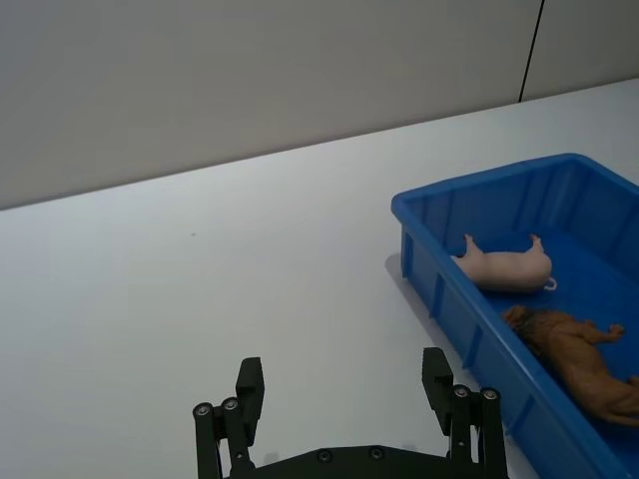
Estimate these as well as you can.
The spot at pixel 352,32: how much farther than the spot at pixel 51,79 in millimeters? A rough figure will do.
Answer:
That's about 76 mm.
The spot at pixel 208,60: how much farther than the spot at pixel 569,250 in millimeters? A rough figure will do.
Answer:
That's about 81 mm.
The spot at pixel 530,211: how much farther than the spot at pixel 526,452 in millimeters? A rough figure will do.
Answer:
That's about 121 mm.
Distance of the spot at pixel 118,454 from the lens in millimeters? A rough figure will do.
Answer:
Its depth is about 231 mm.
Measure how far the spot at pixel 118,454 and the spot at pixel 569,250 are from each other. (in millimeters) A rough figure will do.
Answer:
Somewhere around 360 mm.
